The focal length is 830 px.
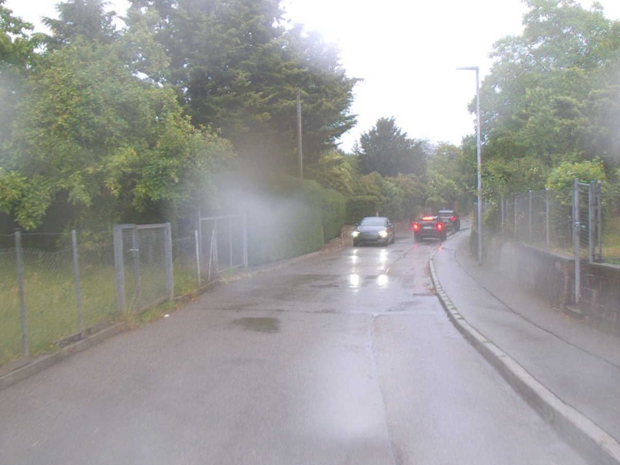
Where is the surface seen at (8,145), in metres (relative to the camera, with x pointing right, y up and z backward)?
(-6.26, 1.74, -17.69)

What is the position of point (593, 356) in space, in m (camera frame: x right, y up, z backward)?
(2.97, -1.24, -8.52)

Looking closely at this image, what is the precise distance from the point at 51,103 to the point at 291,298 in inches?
237

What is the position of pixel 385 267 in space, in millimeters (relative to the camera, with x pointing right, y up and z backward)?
(2253, -1006, -24561)

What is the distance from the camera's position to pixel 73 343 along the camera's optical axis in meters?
9.41

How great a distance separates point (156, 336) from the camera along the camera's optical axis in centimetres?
1058

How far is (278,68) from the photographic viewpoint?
38.9 meters

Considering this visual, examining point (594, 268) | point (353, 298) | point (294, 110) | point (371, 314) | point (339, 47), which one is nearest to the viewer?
point (594, 268)

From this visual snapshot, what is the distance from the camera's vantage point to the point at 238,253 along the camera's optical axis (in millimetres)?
23970

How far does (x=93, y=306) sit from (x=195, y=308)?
3.07 meters

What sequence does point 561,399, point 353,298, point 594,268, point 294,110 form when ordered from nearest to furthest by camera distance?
point 561,399 → point 594,268 → point 353,298 → point 294,110

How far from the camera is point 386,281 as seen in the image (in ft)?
62.9

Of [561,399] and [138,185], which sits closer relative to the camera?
[561,399]

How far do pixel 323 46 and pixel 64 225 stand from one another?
1127 inches

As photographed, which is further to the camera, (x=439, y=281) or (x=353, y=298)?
(x=439, y=281)

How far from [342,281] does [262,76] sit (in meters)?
22.0

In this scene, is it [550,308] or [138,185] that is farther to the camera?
[138,185]

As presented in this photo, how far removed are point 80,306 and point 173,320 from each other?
191 centimetres

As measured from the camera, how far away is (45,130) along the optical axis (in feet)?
54.0

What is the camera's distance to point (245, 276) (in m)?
20.6

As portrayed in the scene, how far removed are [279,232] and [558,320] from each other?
51.6ft

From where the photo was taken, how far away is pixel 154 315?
12836 millimetres

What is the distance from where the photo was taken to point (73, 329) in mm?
9827
